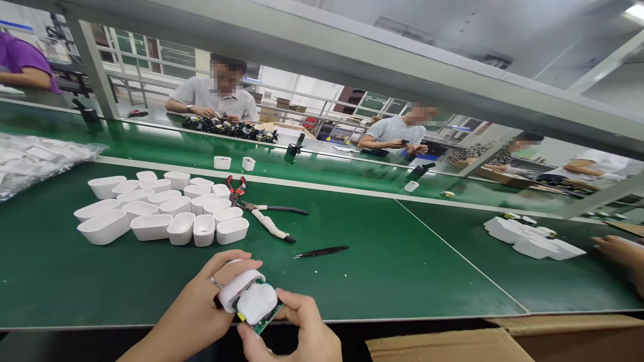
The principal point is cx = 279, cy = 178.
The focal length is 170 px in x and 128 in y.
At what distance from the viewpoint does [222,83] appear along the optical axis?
1076 millimetres

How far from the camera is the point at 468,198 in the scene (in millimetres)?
1638

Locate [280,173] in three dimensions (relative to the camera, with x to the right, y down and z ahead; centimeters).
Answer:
(0.2, -2.4, 57.8)

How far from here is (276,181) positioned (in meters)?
0.51

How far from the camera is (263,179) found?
20.22 inches

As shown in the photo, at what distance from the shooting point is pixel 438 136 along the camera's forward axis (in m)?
7.07

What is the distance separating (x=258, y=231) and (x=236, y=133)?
2.412 feet

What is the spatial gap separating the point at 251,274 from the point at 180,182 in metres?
0.27

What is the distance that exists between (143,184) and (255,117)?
1.17 metres

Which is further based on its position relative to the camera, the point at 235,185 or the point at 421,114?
the point at 421,114

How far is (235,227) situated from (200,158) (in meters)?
0.55

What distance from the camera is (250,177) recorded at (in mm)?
509

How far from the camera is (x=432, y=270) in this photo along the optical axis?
1.008 feet

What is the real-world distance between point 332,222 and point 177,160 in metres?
0.63

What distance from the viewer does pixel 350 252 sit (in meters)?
0.30

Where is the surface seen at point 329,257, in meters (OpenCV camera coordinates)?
(0.085, 0.177, 0.286)

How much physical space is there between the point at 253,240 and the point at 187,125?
833 mm

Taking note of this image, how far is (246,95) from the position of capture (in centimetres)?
111.7

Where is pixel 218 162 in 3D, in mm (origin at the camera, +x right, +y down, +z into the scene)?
(-185, -64, 499)

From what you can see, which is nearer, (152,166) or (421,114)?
(152,166)
